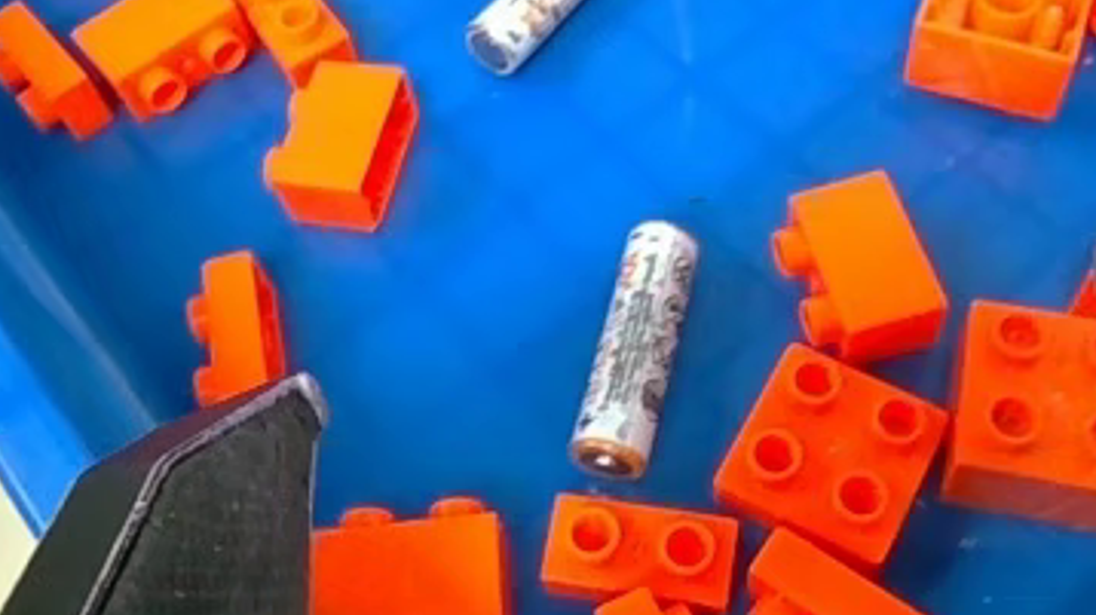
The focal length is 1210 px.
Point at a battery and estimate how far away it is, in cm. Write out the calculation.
Pixel: (635, 347)
Edge pixels: (598, 337), (672, 357)
Span in the image = √((672 − 598)² + (357 − 337)²) = 77 px
True span ≈ 1.3 cm
Depth = focal length × true span / span in the image = 1210 × 1.3 / 77 = 20.4 cm
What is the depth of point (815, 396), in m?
0.19
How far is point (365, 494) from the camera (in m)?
0.20
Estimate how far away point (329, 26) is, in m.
0.25
